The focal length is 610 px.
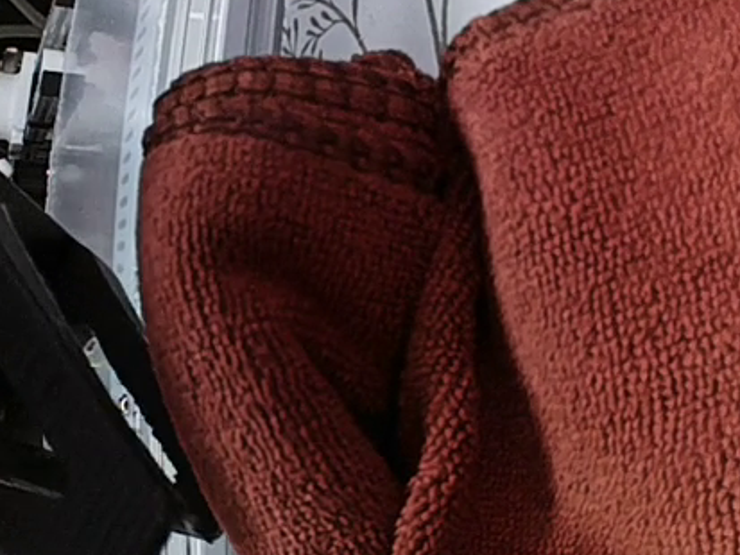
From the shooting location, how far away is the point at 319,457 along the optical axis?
0.07 metres

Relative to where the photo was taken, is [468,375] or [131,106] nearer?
[468,375]

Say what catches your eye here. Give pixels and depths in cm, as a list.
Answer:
- towel (628,350): 6.2 cm

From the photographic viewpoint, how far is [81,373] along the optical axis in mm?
75

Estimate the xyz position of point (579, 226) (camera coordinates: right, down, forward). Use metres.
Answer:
(0.024, -0.006, 0.066)

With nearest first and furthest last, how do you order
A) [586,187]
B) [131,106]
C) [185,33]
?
[586,187] < [185,33] < [131,106]

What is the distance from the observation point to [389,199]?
0.08 meters

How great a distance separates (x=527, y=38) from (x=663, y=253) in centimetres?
3.2

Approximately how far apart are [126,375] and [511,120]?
109 millimetres

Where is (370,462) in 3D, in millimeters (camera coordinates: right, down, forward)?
(0, 23, 73)

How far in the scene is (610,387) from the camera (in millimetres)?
64

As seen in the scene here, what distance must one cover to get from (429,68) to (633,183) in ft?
0.19

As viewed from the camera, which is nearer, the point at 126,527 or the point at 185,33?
the point at 126,527

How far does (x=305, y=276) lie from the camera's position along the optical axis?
8.0 centimetres

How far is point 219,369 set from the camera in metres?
0.07

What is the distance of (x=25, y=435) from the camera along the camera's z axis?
0.427 ft

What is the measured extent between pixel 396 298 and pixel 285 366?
0.058ft

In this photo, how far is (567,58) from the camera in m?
0.07
